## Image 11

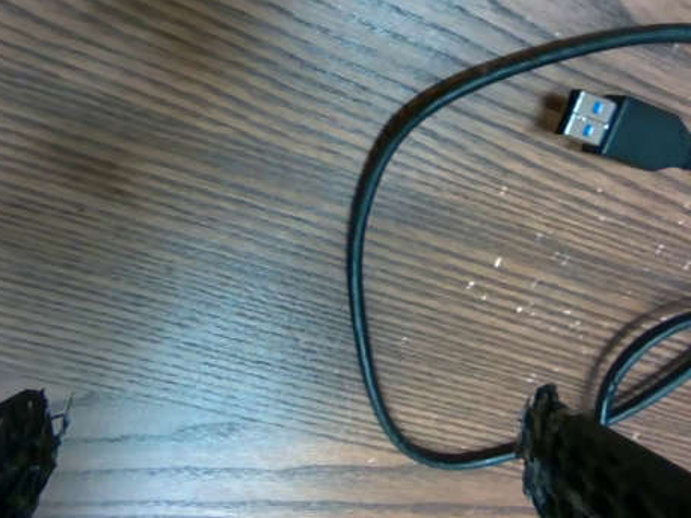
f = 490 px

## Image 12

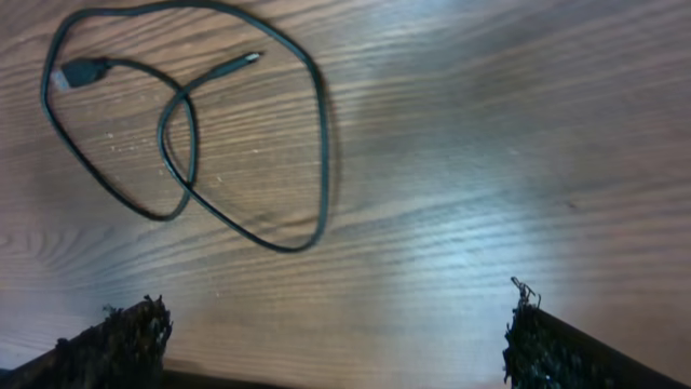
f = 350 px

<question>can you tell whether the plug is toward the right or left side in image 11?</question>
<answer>right</answer>
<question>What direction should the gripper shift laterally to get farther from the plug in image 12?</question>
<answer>right</answer>
